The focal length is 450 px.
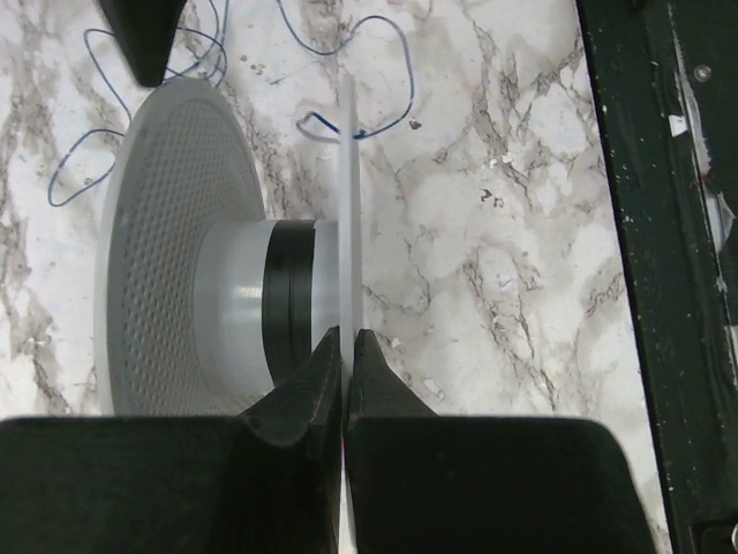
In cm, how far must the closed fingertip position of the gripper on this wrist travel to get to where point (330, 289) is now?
2.8

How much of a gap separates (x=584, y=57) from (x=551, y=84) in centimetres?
3.4

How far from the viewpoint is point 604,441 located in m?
0.03

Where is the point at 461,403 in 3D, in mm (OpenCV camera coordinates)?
(67, 91, 339)

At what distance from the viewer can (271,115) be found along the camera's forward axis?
0.37 meters

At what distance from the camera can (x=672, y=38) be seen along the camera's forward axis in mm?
348

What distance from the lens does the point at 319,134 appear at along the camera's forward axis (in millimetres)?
366

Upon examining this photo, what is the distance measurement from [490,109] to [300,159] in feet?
0.52

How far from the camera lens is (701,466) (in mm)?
321

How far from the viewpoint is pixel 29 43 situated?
1.293 feet

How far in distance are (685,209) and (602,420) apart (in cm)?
17.1

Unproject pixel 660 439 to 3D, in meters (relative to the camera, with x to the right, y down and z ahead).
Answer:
(0.209, 0.114, 0.326)

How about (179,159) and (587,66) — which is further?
(587,66)

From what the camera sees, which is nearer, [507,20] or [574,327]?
[574,327]

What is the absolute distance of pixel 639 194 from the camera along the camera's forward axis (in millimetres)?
342

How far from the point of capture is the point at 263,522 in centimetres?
4.5

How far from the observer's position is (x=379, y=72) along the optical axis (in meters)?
0.37

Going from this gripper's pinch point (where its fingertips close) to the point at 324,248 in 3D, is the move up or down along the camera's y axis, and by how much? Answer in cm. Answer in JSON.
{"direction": "up", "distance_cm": 3.2}

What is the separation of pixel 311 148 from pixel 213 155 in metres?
0.19

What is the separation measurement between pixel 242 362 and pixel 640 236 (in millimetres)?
306

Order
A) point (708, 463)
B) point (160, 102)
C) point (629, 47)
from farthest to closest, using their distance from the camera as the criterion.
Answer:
point (629, 47)
point (708, 463)
point (160, 102)

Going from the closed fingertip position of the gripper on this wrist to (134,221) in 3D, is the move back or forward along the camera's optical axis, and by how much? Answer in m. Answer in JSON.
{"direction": "back", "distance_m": 0.020}

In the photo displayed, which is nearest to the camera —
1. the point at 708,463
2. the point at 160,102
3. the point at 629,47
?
the point at 160,102

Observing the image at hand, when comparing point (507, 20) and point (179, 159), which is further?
point (507, 20)

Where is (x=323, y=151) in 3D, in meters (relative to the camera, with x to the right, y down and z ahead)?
(-0.040, -0.105, 0.364)

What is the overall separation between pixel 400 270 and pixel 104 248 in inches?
9.89

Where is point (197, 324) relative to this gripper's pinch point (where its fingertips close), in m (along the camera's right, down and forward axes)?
(-0.059, -0.003, 0.021)
